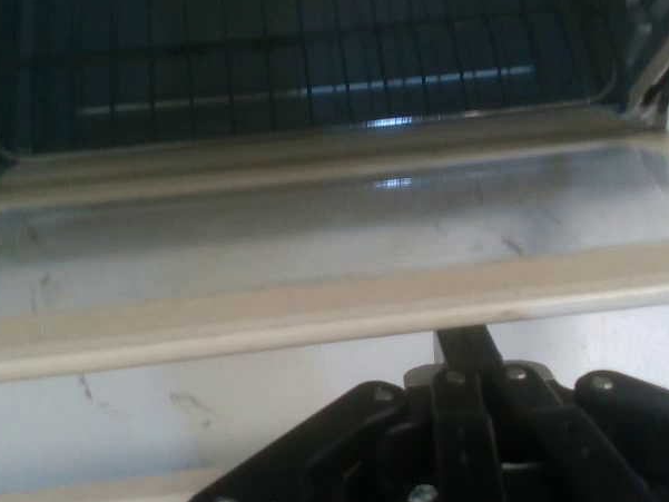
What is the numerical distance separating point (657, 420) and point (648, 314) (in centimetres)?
28.9

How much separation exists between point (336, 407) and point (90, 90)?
35.9 cm

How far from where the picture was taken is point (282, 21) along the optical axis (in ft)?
1.449

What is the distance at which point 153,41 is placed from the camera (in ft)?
1.434

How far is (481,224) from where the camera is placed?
16.06 inches

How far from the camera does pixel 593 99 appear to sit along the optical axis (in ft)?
1.362

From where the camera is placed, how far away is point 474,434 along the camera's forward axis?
11.1 centimetres

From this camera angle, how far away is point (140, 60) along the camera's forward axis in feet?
1.422

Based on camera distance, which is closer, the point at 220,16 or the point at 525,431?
the point at 525,431

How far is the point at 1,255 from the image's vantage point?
16.07 inches

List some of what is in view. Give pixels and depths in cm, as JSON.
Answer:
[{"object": "dark oven rack", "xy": [318, 56], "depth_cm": 43.5}]

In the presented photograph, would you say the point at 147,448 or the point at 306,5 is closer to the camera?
the point at 147,448

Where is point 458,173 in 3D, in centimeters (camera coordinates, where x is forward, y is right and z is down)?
(41.9, 7.7, -4.9)

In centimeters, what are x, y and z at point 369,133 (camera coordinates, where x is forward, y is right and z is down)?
(41.4, 2.1, -7.3)

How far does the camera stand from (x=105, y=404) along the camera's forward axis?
1.226 feet

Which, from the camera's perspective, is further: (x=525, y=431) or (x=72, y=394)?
(x=72, y=394)

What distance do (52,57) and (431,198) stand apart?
25.6 centimetres

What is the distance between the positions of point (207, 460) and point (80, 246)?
15.0 cm
